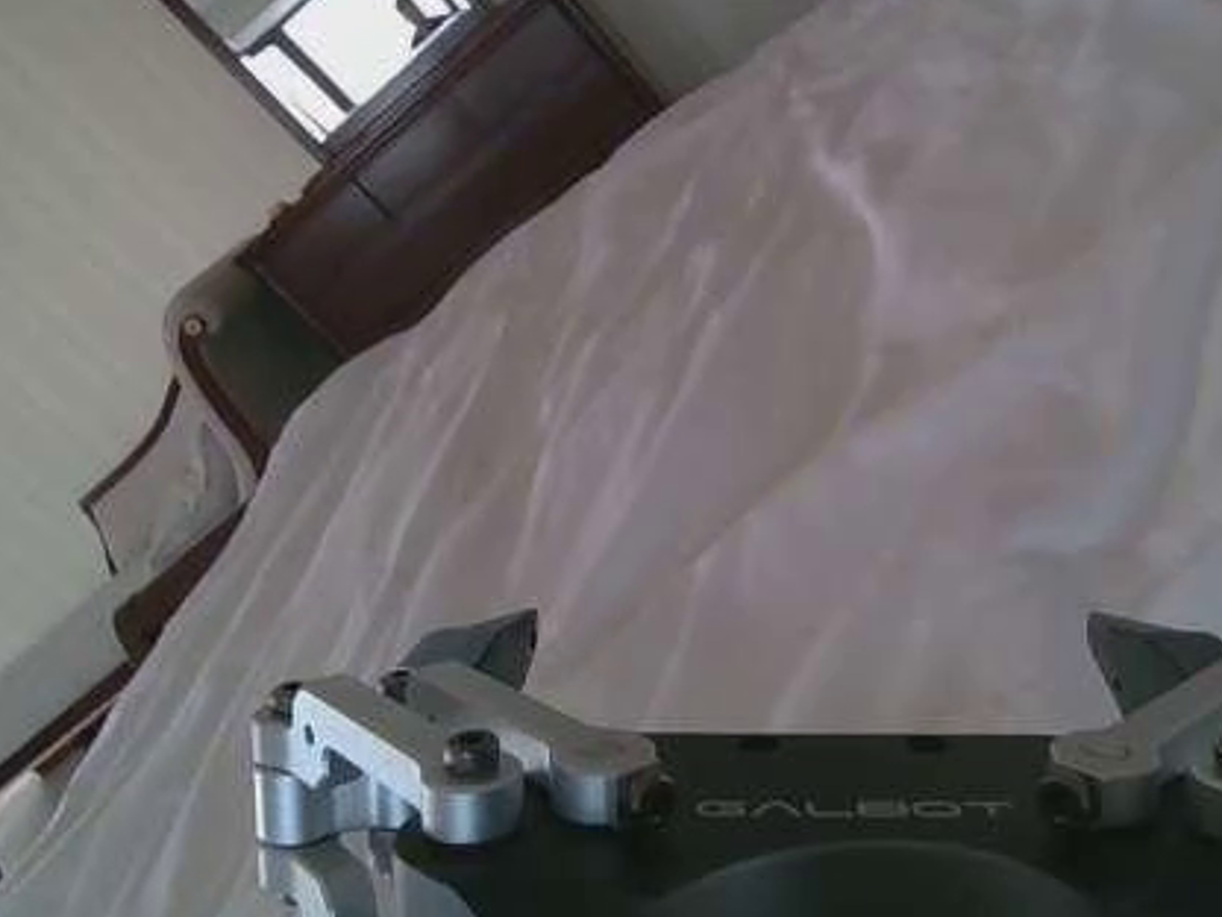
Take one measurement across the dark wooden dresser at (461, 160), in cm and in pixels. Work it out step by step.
Real size ≈ 109.6 cm
Edge pixels: (297, 307), (604, 33)
Apparent size = sqrt((604 - 297)^2 + (307 - 33)^2) = 411 px
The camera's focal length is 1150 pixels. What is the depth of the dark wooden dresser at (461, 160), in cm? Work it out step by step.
Depth = focal length * real size / apparent size = 1150 * 109.6 / 411 = 306.7 cm
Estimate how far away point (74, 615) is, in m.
3.44
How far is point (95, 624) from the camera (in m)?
3.08
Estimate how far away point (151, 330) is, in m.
3.47
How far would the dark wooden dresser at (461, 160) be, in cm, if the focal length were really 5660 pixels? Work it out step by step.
Depth = focal length * real size / apparent size = 5660 * 109.6 / 411 = 1509.3 cm
